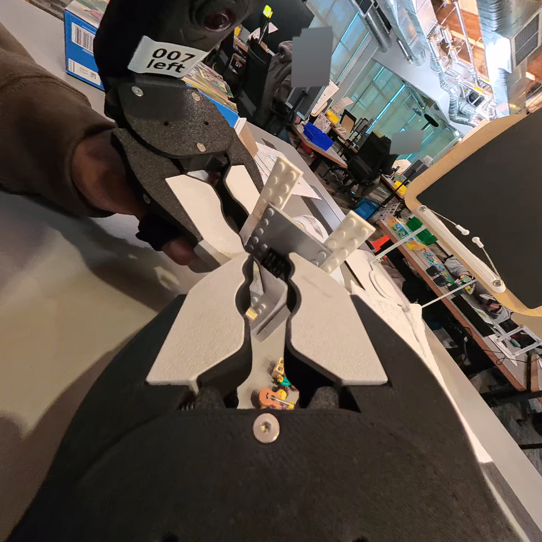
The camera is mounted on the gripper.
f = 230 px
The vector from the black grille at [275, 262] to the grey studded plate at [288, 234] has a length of 2 cm.
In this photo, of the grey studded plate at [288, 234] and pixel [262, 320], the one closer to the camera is the grey studded plate at [288, 234].
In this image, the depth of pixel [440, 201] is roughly 47 cm.
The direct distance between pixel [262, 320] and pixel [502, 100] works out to 620 cm.
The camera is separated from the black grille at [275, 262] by 15 cm.
